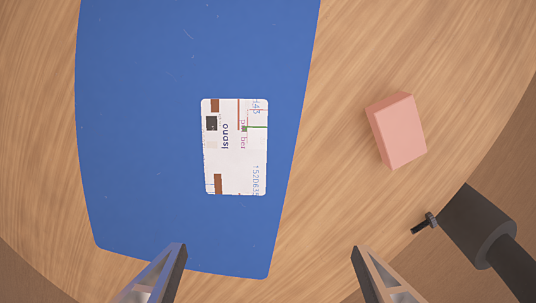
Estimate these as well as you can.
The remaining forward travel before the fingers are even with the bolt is 12.7 cm.
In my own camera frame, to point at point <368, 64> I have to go up.
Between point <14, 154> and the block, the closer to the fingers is the block.
